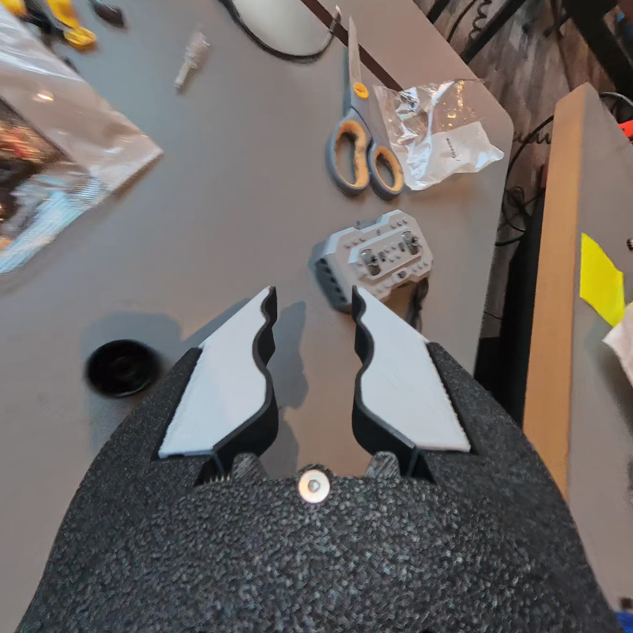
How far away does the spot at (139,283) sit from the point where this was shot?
0.165 m

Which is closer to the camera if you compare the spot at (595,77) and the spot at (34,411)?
the spot at (34,411)

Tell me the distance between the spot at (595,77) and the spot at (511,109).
2.141 m

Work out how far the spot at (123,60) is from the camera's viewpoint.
0.182 m

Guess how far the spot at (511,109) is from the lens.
1.912 m

